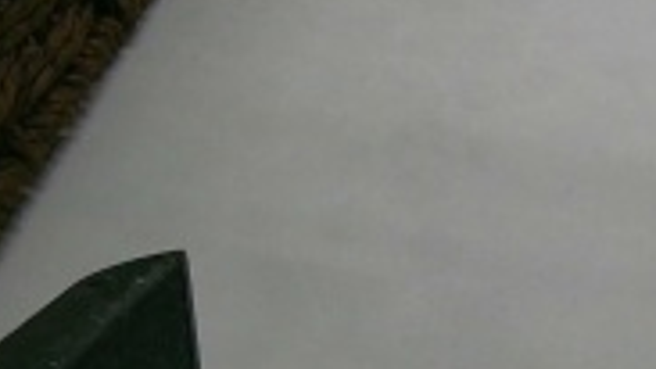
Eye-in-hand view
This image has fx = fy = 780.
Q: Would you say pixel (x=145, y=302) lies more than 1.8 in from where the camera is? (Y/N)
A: Y.
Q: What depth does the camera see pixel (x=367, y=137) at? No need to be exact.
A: 0.19 m.
